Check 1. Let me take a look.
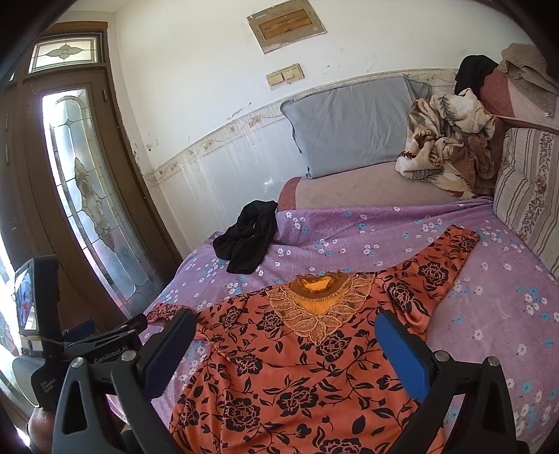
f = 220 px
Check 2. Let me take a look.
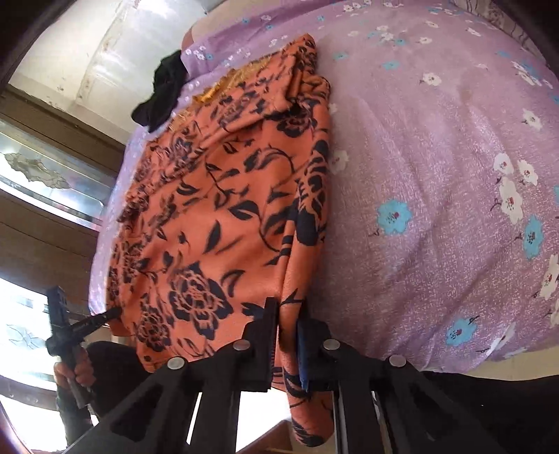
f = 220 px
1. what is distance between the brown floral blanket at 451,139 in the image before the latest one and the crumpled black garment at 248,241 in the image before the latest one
Just about 874 mm.
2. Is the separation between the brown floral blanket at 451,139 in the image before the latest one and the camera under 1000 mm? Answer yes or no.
Yes
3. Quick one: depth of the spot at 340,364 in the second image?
I'd estimate 67 mm.
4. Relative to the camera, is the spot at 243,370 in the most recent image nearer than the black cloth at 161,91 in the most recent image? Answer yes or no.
Yes
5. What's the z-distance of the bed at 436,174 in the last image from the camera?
Somewhere near 106 mm.
